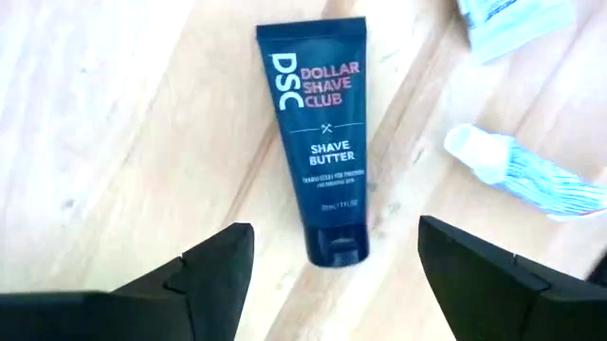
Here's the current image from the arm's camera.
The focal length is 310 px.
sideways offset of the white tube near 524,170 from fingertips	right 4in
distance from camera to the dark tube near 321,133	5in
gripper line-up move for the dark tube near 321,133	left 0in, then up 1in
